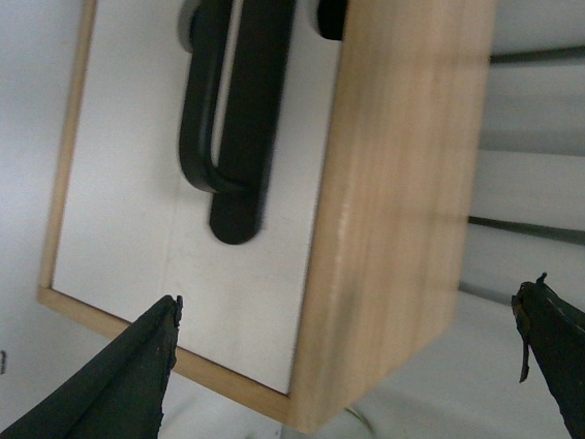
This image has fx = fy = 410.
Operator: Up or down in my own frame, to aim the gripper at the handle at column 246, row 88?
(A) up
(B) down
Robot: (A) up
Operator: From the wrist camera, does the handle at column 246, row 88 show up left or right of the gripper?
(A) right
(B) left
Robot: (B) left
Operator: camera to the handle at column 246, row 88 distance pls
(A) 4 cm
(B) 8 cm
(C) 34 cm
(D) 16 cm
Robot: (D) 16 cm
